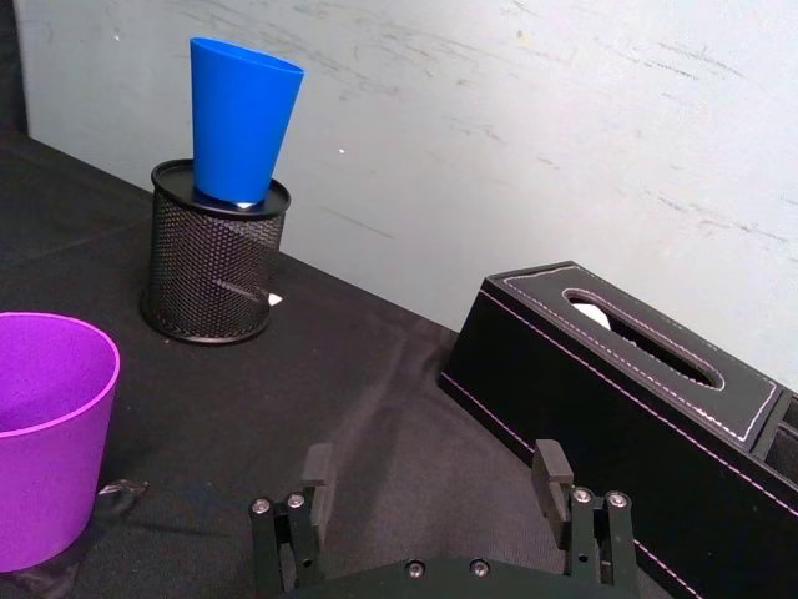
A grasp on the blue cup near 245,90 requires a jaw opening of about two inches.
The length of the blue cup near 245,90 is about four inches.
The blue cup near 245,90 appears at a camera distance of ten inches.
The blue cup near 245,90 and the purple cup near 59,362 sit about six inches from each other.
